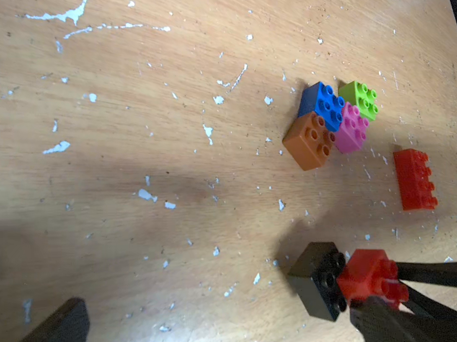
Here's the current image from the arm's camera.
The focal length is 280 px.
What is the separation between the fingertips and the orange brick seen at 307,141? In cm, please.
=> 15.2
sideways move needed to align with the green brick seen at 355,91? In cm, please. Count right as positive.
=> +13.6
How far do the fingertips need to slide left or right to match up with the blue brick seen at 318,100? In cm, please. Positive means right.
=> +8.6
Need the vertical delta between the gripper's pointing axis and the blue brick seen at 318,100 in gripper coordinates. In cm, please. Positive means up.
=> +1.6
Looking at the image, how far left or right of the fingertips is the pink brick seen at 352,136? In cm, please. Positive means right.
=> +12.1
